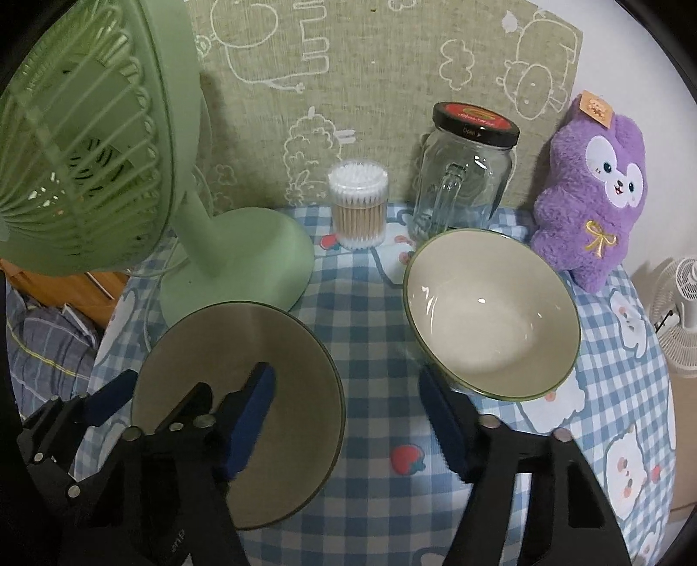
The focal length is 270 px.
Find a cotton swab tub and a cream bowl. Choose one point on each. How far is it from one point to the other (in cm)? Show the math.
Cotton swab tub: pixel (357, 203), depth ~ 21.8 cm
Cream bowl: pixel (492, 314), depth ~ 18.5 cm
Difference in the image plane ~ 13.9 cm
Depth difference = 21.8 - 18.5 = 3.3 cm
Straight-line distance = sqrt(difference in the image plane**2 + depth difference**2) = sqrt(13.9**2 + 3.3**2) = 14.3 cm
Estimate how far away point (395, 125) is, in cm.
22.4
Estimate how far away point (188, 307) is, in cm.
21.3
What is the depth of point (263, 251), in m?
0.241
